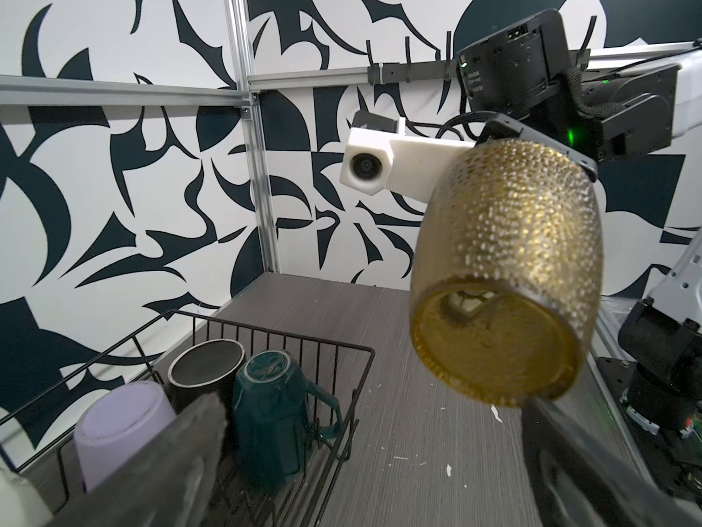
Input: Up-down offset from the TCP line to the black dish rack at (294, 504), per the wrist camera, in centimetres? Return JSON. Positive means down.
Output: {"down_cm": 30.7}
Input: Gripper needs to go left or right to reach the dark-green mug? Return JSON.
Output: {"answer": "left"}
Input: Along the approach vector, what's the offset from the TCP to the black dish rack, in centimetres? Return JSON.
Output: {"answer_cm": 11.6}
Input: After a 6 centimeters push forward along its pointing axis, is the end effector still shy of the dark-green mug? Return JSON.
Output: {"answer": true}
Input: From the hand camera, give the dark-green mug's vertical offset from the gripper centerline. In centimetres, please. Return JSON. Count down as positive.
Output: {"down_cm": 21.7}
